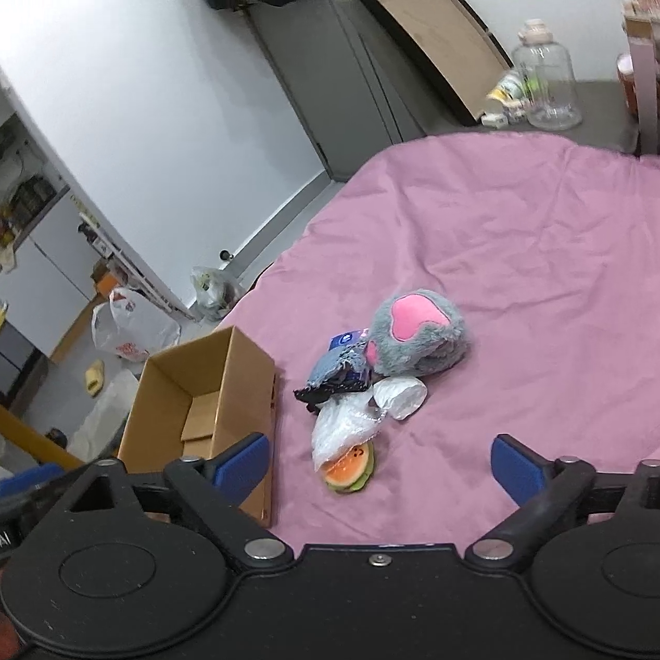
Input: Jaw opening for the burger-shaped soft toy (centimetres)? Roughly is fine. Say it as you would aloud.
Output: Three centimetres
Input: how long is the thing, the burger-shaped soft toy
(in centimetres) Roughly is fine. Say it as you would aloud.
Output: Five centimetres
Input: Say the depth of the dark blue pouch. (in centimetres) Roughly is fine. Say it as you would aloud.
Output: Thirty-five centimetres
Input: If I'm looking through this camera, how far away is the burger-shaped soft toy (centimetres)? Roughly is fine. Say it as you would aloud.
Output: Thirty-two centimetres
